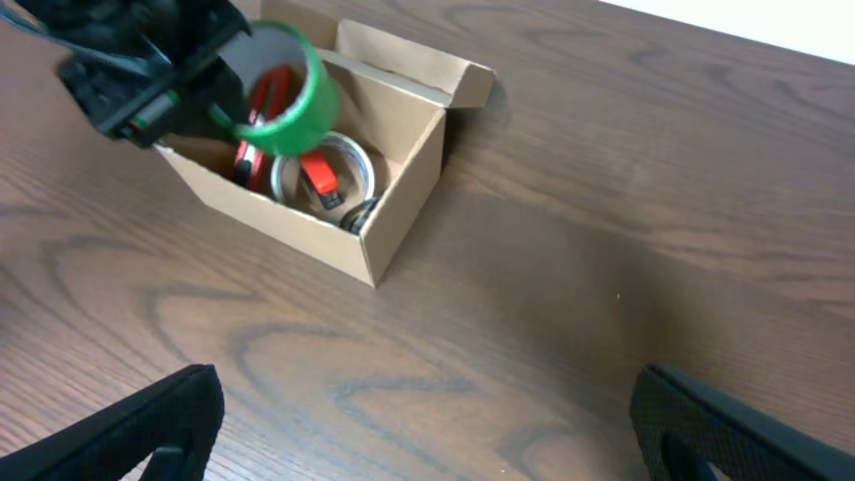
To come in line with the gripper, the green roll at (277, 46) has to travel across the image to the right.
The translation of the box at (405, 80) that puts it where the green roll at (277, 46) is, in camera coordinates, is 8.9 cm to the left, 0.3 cm up and 6.0 cm back.
